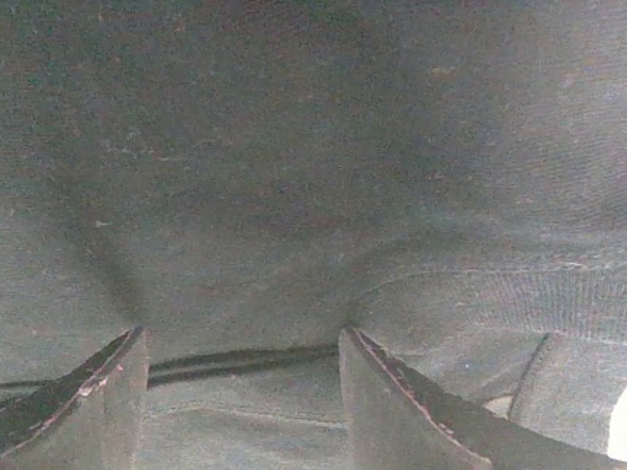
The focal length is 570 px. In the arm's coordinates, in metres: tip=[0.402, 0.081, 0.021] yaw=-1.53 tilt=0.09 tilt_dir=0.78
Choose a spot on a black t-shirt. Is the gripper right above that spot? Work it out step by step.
Black t-shirt: pixel (216, 105)
Going straight down, the gripper lands at: (243, 323)
Gap right in the picture ≈ -0.003 m
Gap up in the picture ≈ 0.067 m
Picture right, in the arm's axes = (cos(yaw), sin(yaw)) = (cos(-1.53), sin(-1.53)) = (0.041, -0.999)
Picture up, in the arm's axes = (-sin(yaw), cos(yaw)) = (0.999, 0.041)
Move = gap right * picture right + gap up * picture up = -0.003 * (0.041, -0.999) + 0.067 * (0.999, 0.041) = (0.067, 0.006) m
New position = tip + move = (0.402, 0.081) + (0.067, 0.006) = (0.469, 0.087) m
Length of the move = sqrt(0.067^2 + 0.006^2) = 0.067 m
Lined up (within 0.02 m)? 0.067 >= 0.02, so no
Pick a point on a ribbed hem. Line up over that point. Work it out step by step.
Ribbed hem: pixel (565, 296)
Going straight down, the gripper lands at: (243, 323)
Gap right in the picture ≈ 0.077 m
Gap up in the picture ≈ 0.020 m
Picture right, in the arm's axes = (cos(yaw), sin(yaw)) = (cos(-1.53), sin(-1.53)) = (0.041, -0.999)
Picture up, in the arm's axes = (-sin(yaw), cos(yaw)) = (0.999, 0.041)
Move = gap right * picture right + gap up * picture up = 0.077 * (0.041, -0.999) + 0.020 * (0.999, 0.041) = (0.023, -0.076) m
New position = tip + move = (0.402, 0.081) + (0.023, -0.076) = (0.425, 0.005) m
Length of the move = sqrt(0.023^2 + (-0.076)^2) = 0.079 m
Lined up already (within 0.02 m)? 0.079 >= 0.02, so no
